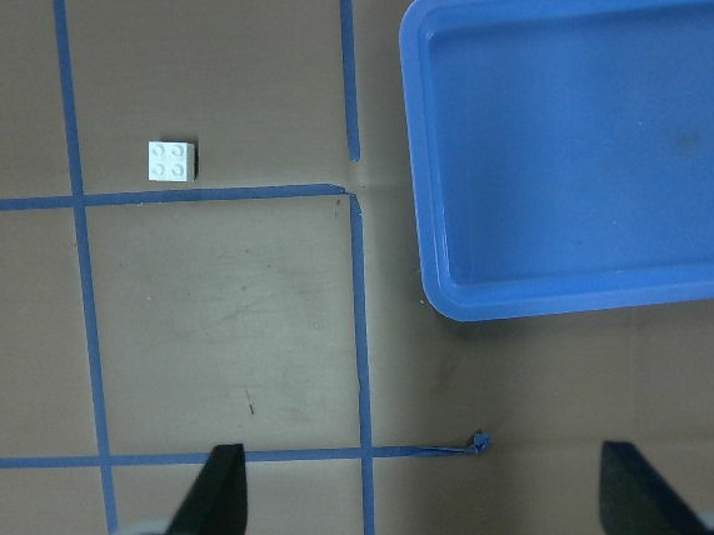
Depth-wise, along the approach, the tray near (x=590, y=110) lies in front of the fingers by 34 cm.
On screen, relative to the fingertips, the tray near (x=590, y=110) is higher.
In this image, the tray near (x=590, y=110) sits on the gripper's right.
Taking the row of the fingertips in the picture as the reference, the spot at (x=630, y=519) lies below it.
